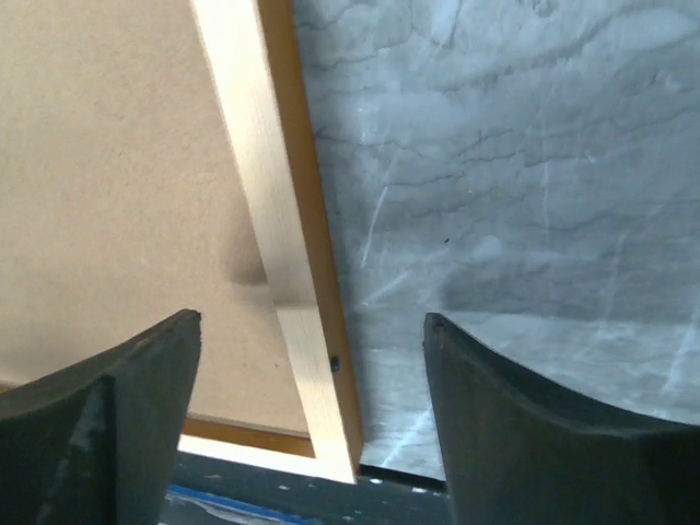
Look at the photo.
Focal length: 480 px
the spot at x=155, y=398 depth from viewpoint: 10.9 centimetres
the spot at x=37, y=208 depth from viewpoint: 16.8 centimetres
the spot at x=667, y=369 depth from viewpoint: 15.2 centimetres
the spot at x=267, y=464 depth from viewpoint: 21.5 centimetres
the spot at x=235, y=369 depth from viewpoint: 19.4 centimetres
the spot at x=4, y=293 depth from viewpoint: 20.5 centimetres
